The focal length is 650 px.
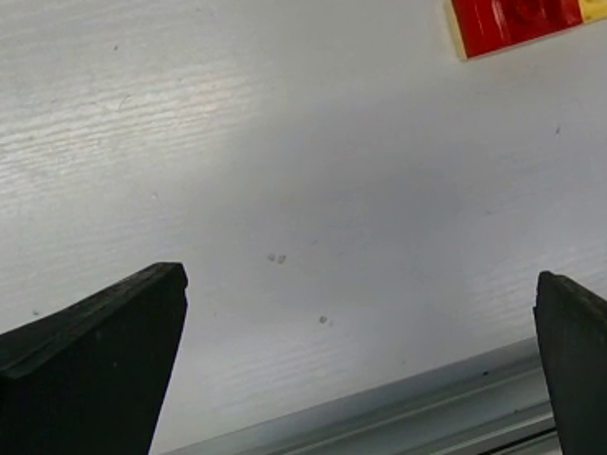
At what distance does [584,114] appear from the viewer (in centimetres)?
33.6

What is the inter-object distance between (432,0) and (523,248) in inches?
5.52

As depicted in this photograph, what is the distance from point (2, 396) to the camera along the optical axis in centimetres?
8.5

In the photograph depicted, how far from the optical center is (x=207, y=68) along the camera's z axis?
31.8cm

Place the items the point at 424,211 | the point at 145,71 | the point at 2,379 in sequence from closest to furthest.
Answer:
the point at 2,379, the point at 145,71, the point at 424,211

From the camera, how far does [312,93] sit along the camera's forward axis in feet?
1.06

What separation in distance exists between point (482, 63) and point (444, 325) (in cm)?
14.1

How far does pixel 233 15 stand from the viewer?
1.035 ft

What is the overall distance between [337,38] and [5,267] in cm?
19.4

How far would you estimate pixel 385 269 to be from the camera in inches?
13.38

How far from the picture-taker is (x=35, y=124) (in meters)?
0.32

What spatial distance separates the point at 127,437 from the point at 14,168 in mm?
229

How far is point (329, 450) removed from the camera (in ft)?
1.17

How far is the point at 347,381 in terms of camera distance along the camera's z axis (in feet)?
1.14

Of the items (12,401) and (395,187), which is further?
(395,187)

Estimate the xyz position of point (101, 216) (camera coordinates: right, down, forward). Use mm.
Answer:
(-96, -5, 325)

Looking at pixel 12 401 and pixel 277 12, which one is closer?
pixel 12 401

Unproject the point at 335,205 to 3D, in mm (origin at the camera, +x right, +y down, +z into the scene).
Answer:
(17, -12, 333)

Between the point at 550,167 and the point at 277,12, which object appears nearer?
the point at 277,12

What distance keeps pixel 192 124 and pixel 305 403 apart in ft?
0.51

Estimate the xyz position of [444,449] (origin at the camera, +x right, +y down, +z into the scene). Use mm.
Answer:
(81, 127, 365)

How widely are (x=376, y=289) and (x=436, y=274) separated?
0.108ft

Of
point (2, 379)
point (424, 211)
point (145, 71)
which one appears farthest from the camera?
point (424, 211)
